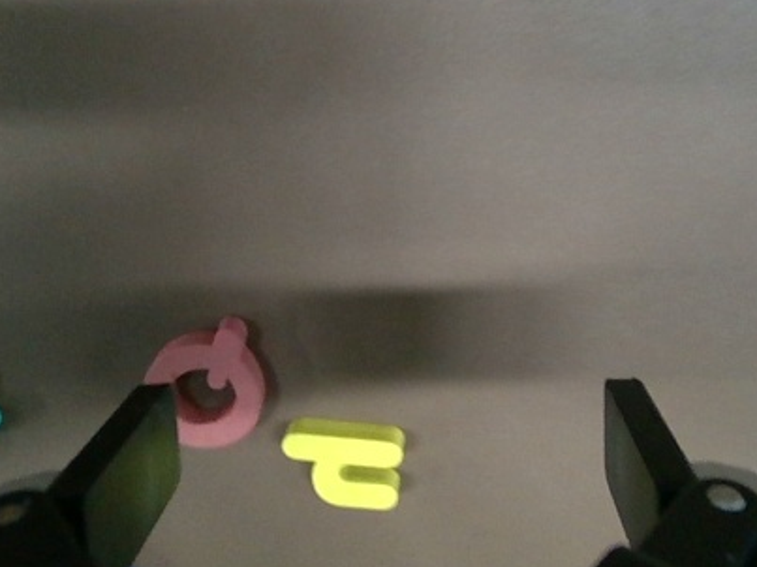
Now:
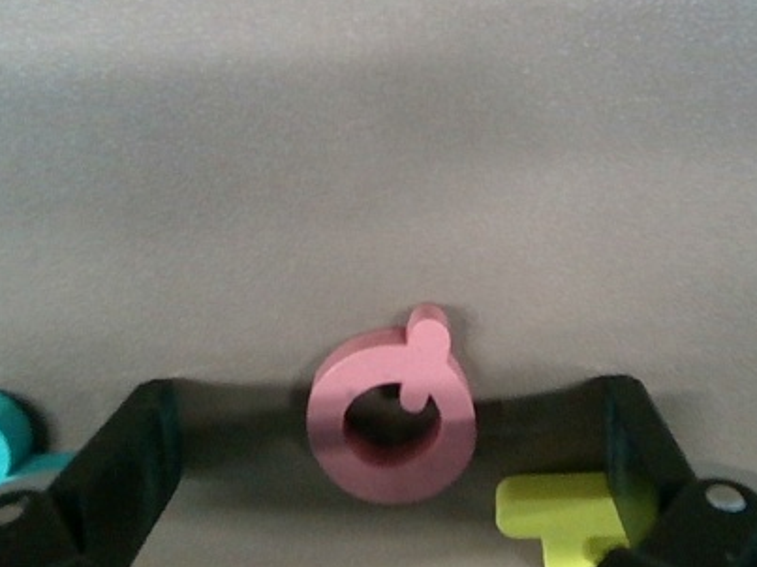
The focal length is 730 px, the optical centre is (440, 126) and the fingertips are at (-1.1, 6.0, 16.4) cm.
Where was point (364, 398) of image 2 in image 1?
[184, 378]
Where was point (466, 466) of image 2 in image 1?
[256, 422]
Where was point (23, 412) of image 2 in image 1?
out of view
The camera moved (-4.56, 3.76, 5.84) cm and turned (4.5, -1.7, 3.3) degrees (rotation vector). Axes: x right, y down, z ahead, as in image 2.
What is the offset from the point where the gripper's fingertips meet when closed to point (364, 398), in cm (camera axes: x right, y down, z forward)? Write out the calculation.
In image 1: (184, 378)
Lens distortion: small
Corrected for the turn = (184, 378) rotated by (-4.5, 1.7, -3.3) degrees = (217, 455)
Disparity in x = 217 - 364 = -147 px
Pixels from centre = 217 - 440 = -223 px
Depth = (focal length · move right - pixels from centre · move ahead) / disparity = (730 · (-4.56) - (-223) · 5.84) / (-147) = (-3328.8 - (-1302.32)) / (-147) = -2026.48 / (-147) = 13.8 cm
Right of the camera = (x - centre x) · depth / focal length = (364 - 440) · 13.8 / 730 = -1.4 cm
Down from the camera = (y - centre y) · depth / focal length = (398 - 126) · 13.8 / 730 = 5.1 cm
Offset = (right, down, depth) - fingertips = (-1.4, 5.1, 13.8) - (-1.1, 6.0, 16.4) = (-0.3, -0.9, -2.6) cm
Is that point where the fingertips would close? maybe
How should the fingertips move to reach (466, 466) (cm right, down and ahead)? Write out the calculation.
In image 1: (256, 422)
Lens distortion: small
Corrected for the turn = (256, 422) rotated by (-4.5, 1.7, -3.3) degrees = (292, 499)
Disparity in x = 292 - 466 = -174 px
Pixels from centre = 292 - 440 = -148 px
Depth = (focal length · move right - pixels from centre · move ahead) / disparity = (730 · (-4.56) - (-148) · 5.84) / (-174) = (-3328.8 - (-864.32)) / (-174) = -2464.48 / (-174) = 14.2 cm
Right of the camera = (x - centre x) · depth / focal length = (466 - 440) · 14.2 / 730 = 0.5 cm
Down from the camera = (y - centre y) · depth / focal length = (466 - 126) · 14.2 / 730 = 6.6 cm
Offset = (right, down, depth) - fingertips = (0.5, 6.6, 14.2) - (-1.1, 6.0, 16.4) = (1.6, 0.6, -2.2) cm
Is that point where the fingertips would close? yes
